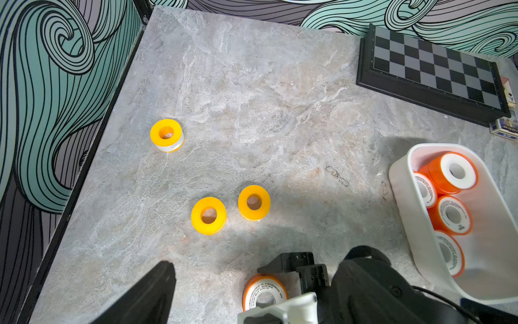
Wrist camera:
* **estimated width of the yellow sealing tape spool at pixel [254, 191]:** 5.8cm.
